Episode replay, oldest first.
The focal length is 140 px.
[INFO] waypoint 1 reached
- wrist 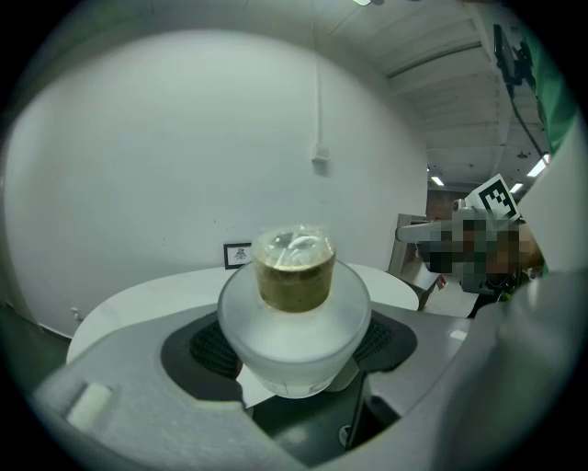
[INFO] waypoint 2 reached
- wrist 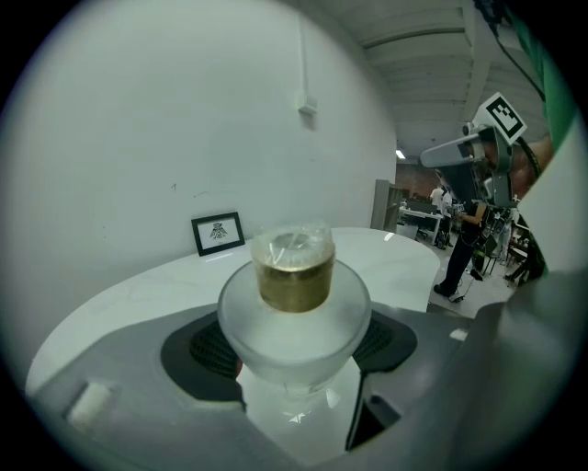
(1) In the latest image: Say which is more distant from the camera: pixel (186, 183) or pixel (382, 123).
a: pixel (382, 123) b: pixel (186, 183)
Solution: a
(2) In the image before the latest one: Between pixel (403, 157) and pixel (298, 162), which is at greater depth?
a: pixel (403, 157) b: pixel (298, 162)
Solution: a
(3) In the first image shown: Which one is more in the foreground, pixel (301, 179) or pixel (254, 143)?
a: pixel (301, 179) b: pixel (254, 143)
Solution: b
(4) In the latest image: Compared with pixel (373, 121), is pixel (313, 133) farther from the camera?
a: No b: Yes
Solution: a
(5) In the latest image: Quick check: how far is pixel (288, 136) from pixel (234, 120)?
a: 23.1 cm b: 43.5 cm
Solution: a
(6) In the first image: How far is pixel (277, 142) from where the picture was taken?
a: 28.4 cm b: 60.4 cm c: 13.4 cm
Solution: b
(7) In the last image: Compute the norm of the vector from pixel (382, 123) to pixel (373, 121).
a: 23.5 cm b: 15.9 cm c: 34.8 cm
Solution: c
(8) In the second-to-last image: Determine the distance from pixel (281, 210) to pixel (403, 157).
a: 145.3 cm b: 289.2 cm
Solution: a
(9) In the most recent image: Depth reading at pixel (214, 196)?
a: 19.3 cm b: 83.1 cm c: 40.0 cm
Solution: c
